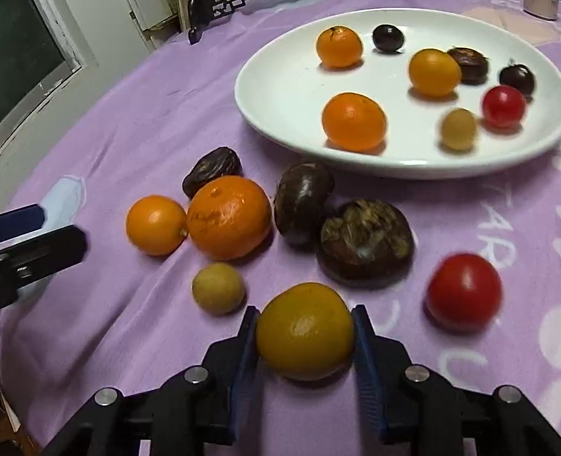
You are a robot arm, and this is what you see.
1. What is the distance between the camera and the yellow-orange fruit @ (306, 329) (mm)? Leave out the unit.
97
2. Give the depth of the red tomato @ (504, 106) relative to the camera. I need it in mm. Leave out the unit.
145
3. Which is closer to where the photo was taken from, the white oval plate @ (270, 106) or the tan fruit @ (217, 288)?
tan fruit
